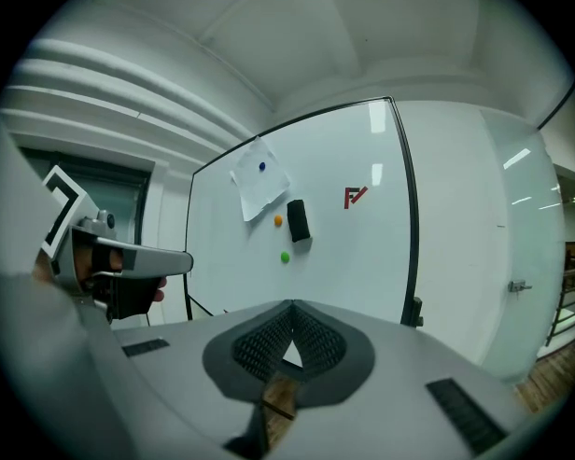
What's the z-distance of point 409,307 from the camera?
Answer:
Close to 23.7 cm.
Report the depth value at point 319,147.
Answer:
It's 39.1 cm away.
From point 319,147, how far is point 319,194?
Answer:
Approximately 15.4 cm.
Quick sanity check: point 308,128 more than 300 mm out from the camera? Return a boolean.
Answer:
True
